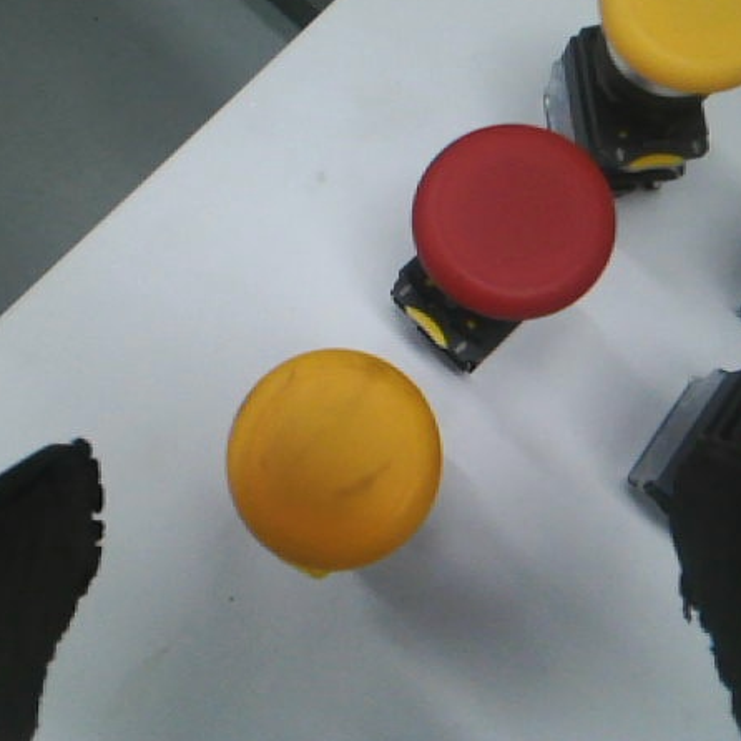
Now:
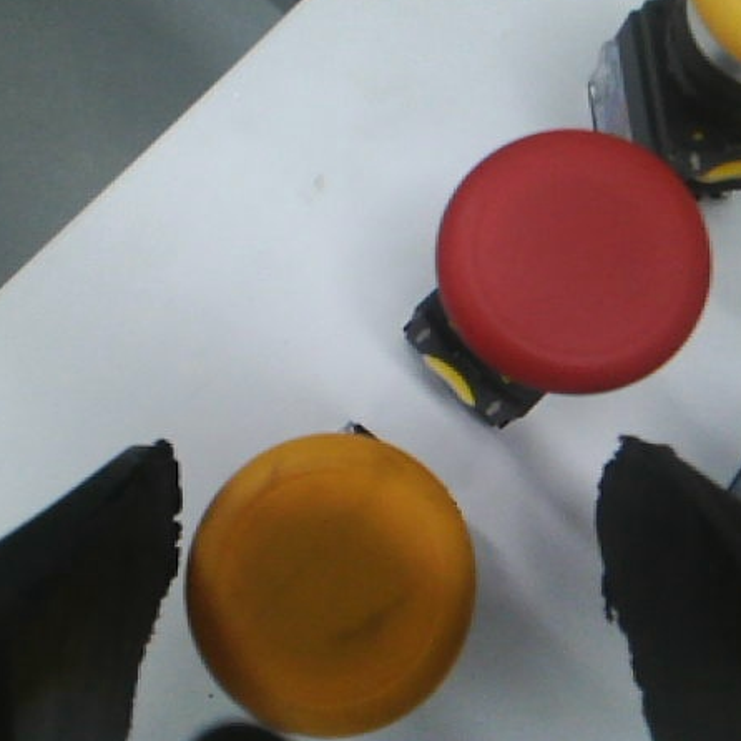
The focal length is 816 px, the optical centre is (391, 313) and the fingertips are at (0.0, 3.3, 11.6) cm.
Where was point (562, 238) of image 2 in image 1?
[505, 203]
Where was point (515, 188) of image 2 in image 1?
[470, 165]
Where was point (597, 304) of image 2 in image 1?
[531, 251]
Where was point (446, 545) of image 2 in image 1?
[418, 427]
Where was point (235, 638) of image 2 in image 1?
[262, 495]
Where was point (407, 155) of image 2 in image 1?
[393, 154]
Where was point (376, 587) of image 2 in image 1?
[366, 457]
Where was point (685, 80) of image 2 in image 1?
[609, 91]
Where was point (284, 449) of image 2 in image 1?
[299, 358]
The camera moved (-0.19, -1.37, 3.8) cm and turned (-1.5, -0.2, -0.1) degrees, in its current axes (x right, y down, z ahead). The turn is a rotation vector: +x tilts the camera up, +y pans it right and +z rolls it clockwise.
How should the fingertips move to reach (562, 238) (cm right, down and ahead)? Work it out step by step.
Same point in image 1: (505, 203)
Lens distortion: small
Corrected for the turn = (505, 203) rotated by (1.5, 0.2, 0.1) degrees = (509, 181)
Disparity in y = 181 − 238 = -57 px
Pixels from centre = 181 − 313 = -132 px
Depth = (focal length × move down − pixels from centre × move ahead) / disparity = (816 × (-1.37) − (-132) × 3.8) / (-57) = (-1117.92 − (-501.6)) / (-57) = -616.32 / (-57) = 10.8 cm
Right of the camera = (x − centre x) × depth / focal length = (562 − 391) × 10.8 / 816 = 2.3 cm
Down from the camera = (y − centre y) × depth / focal length = (238 − 313) × 10.8 / 816 = -1.0 cm
From the fingertips = (right, down, depth) − fingertips = (2.3, -1.0, 10.8) − (0.0, 3.3, 11.6) = (2.3, -4.3, -0.8) cm
Between the fingers? no
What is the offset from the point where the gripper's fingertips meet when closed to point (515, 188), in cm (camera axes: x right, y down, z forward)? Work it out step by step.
Same point in image 1: (470, 165)
Lens distortion: small
Corrected for the turn = (470, 165) rotated by (1.5, 0.2, 0.1) degrees = (474, 143)
Disparity in y = 143 − 188 = -45 px
Pixels from centre = 143 − 313 = -170 px
Depth = (focal length × move down − pixels from centre × move ahead) / disparity = (816 × (-1.37) − (-170) × 3.8) / (-45) = (-1117.92 − (-646)) / (-45) = -471.92 / (-45) = 10.5 cm
Right of the camera = (x − centre x) × depth / focal length = (515 − 391) × 10.5 / 816 = 1.6 cm
Down from the camera = (y − centre y) × depth / focal length = (188 − 313) × 10.5 / 816 = -1.6 cm
From the fingertips = (right, down, depth) − fingertips = (1.6, -1.6, 10.5) − (0.0, 3.3, 11.6) = (1.6, -4.9, -1.1) cm
Between the fingers? no
